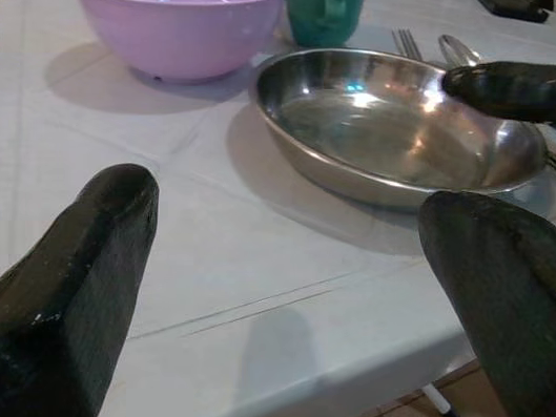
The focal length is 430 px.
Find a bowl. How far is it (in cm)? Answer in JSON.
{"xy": [187, 20], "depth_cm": 23.8}
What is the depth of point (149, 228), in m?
0.096
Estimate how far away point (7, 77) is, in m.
0.284
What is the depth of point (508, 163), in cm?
22.6
